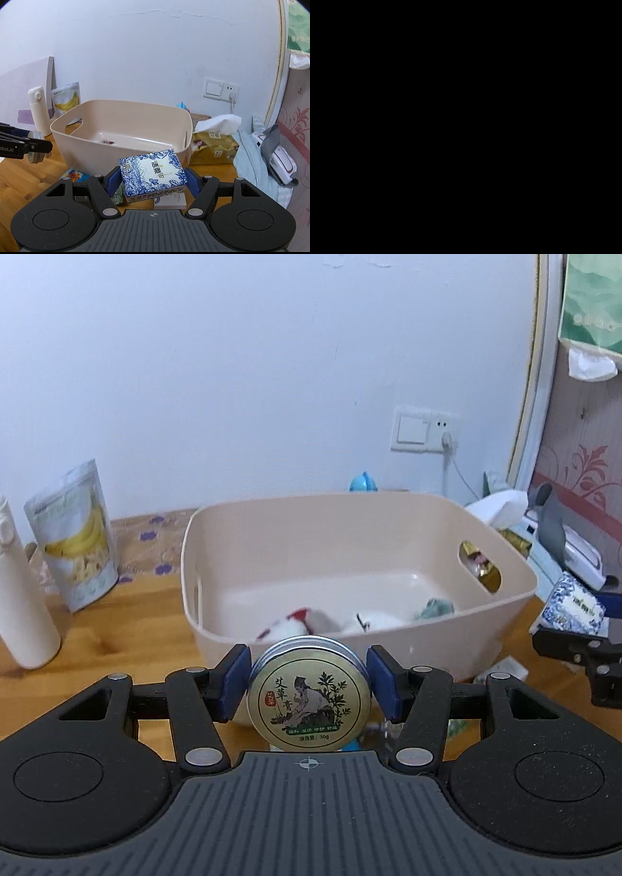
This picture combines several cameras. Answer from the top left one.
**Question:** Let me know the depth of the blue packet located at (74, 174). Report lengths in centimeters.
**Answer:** about 27.6 centimeters

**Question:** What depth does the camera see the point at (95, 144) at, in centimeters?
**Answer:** about 21.9 centimeters

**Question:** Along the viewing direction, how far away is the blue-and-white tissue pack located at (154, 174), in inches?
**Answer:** about 5.0 inches

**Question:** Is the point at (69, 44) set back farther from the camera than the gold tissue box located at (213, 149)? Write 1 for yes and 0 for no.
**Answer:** 1

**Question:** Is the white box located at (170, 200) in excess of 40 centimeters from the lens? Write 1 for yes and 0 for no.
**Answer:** 0

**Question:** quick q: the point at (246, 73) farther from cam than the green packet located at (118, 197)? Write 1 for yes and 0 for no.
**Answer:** 1

